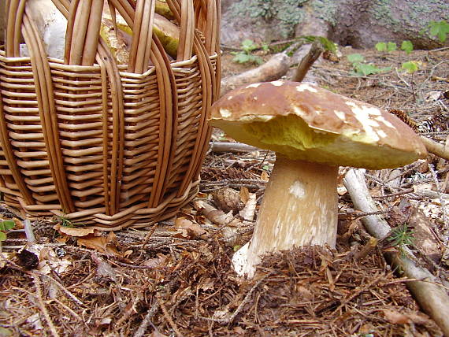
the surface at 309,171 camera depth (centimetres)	40.1
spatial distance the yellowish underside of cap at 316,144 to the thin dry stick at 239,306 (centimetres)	12.6
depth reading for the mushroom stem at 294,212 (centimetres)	40.3
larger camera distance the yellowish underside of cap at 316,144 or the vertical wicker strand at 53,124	vertical wicker strand
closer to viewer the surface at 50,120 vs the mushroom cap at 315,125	mushroom cap at 315,125
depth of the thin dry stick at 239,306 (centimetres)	37.8
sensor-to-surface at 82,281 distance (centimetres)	42.6
